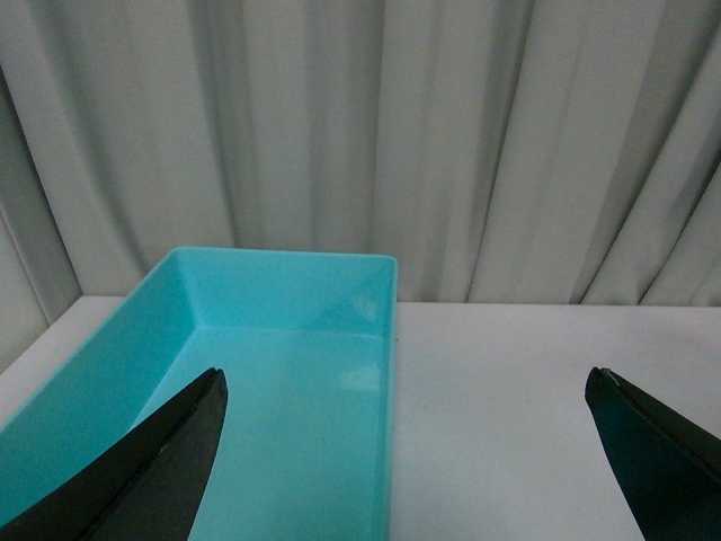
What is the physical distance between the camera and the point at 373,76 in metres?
0.431

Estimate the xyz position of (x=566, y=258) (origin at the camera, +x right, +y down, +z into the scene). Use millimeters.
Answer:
(245, -22, 532)

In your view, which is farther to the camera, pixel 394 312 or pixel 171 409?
pixel 394 312

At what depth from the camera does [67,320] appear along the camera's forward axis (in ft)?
1.776

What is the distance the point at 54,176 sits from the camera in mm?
484

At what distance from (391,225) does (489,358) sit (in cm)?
18.3

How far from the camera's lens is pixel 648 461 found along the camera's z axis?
0.082 m

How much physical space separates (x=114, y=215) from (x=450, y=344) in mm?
414

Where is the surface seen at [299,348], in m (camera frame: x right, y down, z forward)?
(-0.067, 0.079, 0.494)

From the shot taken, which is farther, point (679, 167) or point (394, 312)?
point (679, 167)

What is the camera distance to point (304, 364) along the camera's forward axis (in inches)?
18.64

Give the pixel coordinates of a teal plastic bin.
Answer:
[283, 263]

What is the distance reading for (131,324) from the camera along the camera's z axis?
1.324 ft

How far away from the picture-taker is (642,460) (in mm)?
84

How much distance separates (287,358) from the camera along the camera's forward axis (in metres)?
0.482

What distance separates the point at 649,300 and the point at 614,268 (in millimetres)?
87

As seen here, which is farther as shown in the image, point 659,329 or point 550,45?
point 659,329

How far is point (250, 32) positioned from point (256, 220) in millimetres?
196
